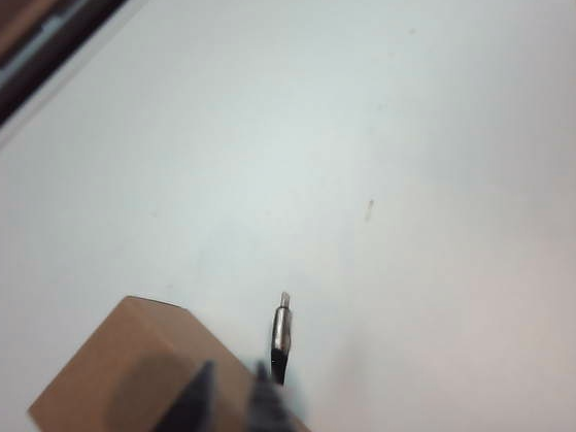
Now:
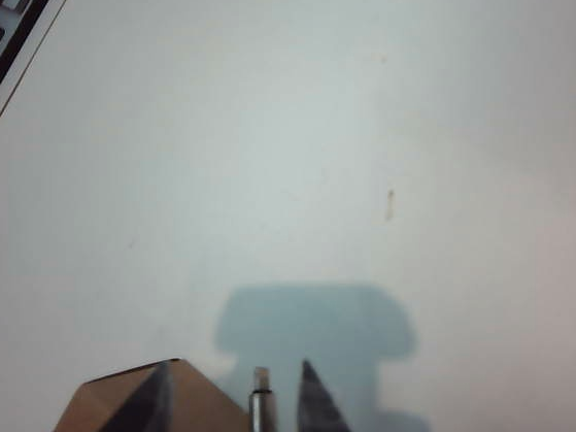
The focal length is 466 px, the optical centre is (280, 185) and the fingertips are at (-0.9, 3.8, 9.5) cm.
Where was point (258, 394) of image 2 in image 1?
[282, 308]
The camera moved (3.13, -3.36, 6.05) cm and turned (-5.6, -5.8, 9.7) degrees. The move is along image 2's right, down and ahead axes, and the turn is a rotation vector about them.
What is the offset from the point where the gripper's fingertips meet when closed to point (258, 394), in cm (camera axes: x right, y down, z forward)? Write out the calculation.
Match in image 1: (282, 308)
Lens distortion: small
With the camera's turn undone = (282, 308) rotated by (5.6, 5.8, -9.7) degrees = (345, 255)
Disparity in y = 255 - 394 = -139 px
Pixels from centre = 255 - 185 = 70 px
Depth = (focal length * move down - pixels from centre * move ahead) / disparity = (466 * (-3.36) - 70 * 6.05) / (-139) = (-1565.76 - 423.5) / (-139) = -1989.26 / (-139) = 14.3 cm
Right of the camera = (x - centre x) * depth / focal length = (258 - 280) * 14.3 / 466 = -0.7 cm
Down from the camera = (y - centre y) * depth / focal length = (394 - 185) * 14.3 / 466 = 6.4 cm
From the fingertips = (right, down, depth) - fingertips = (-0.7, 6.4, 14.3) - (-0.9, 3.8, 9.5) = (0.2, 2.6, 4.8) cm
Between the fingers? no
